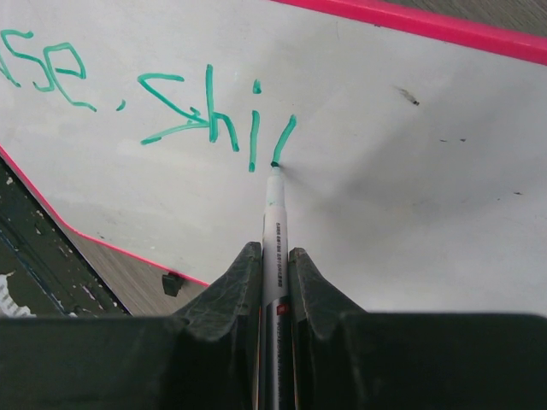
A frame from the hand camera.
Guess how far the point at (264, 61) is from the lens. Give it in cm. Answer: ~14.0 centimeters
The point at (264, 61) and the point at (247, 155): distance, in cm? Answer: ~5.7 centimeters
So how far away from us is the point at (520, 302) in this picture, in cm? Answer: ~19.4 centimeters
